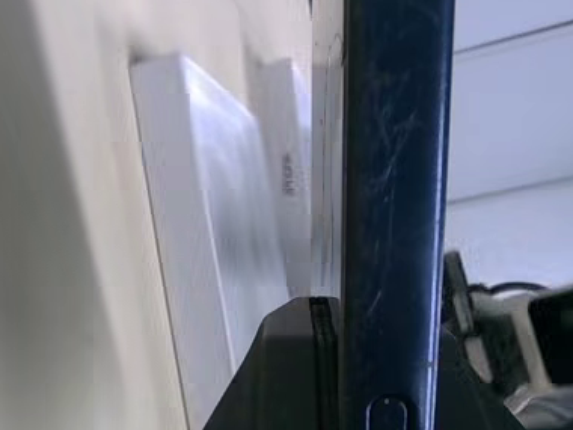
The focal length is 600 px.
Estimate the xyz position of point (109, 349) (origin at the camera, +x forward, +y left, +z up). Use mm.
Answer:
(174, 53, -40)

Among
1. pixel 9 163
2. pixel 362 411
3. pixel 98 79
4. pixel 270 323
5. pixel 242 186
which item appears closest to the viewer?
pixel 362 411

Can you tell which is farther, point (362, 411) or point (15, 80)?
point (15, 80)

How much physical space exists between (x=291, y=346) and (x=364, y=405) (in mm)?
17

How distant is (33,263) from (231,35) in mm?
270

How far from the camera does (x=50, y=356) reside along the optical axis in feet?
0.485

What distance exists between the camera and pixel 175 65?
0.746 ft

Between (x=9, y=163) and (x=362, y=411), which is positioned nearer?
(x=362, y=411)

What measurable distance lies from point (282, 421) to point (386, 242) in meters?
0.024

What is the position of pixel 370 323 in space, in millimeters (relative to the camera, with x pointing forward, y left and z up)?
(60, -8, -11)

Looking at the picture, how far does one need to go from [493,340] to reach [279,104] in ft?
0.738

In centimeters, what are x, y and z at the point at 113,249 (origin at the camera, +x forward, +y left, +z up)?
(19.1, 5.5, -1.1)

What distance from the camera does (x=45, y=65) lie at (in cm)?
17.7

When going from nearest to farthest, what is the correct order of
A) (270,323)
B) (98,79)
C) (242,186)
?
(270,323)
(98,79)
(242,186)

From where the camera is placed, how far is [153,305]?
207mm

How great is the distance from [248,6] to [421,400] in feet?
1.393

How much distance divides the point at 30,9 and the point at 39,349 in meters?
0.099

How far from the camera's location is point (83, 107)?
0.193m

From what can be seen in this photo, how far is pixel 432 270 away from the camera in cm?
6.0

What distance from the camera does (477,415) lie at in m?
0.069

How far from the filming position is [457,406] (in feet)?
0.228

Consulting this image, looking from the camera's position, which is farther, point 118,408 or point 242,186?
point 242,186

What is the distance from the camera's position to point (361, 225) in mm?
60
